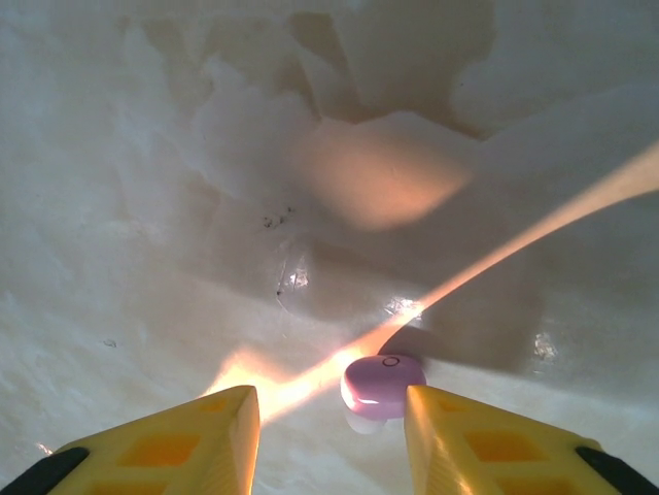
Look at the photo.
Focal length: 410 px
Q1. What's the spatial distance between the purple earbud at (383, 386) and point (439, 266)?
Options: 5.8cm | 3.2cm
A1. 3.2cm

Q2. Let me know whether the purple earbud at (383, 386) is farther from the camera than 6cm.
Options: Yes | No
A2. Yes

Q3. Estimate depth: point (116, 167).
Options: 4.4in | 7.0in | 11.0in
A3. 4.4in

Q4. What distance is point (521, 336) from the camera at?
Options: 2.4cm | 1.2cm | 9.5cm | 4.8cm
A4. 9.5cm

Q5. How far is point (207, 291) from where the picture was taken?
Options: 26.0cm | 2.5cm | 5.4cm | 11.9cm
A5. 11.9cm

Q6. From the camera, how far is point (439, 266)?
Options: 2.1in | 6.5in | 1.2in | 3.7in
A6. 3.7in

